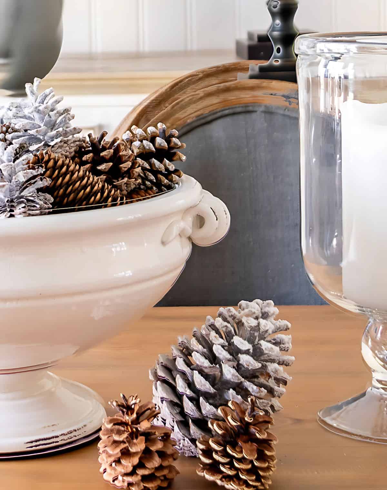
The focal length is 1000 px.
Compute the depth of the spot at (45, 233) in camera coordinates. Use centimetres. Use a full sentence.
In this image, the depth of the spot at (45, 233) is roughly 68.4cm.
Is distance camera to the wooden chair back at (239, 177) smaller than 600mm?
No
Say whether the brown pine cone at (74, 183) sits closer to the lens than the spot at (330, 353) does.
Yes
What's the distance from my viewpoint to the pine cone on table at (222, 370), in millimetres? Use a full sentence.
Relative to the camera, the pine cone on table at (222, 370) sits at a depth of 744mm.
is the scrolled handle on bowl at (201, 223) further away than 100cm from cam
No
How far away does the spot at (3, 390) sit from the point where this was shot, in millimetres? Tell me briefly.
From the lens, the spot at (3, 390) is about 768mm away.
